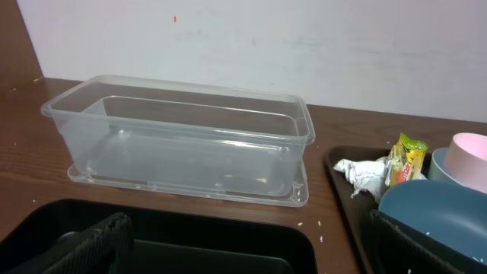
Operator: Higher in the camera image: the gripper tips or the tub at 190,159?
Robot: the tub at 190,159
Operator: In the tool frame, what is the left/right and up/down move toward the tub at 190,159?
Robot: left: 68 millimetres; down: 88 millimetres
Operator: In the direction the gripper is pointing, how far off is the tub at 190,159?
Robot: 195 millimetres
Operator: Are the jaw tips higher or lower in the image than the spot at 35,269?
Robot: higher
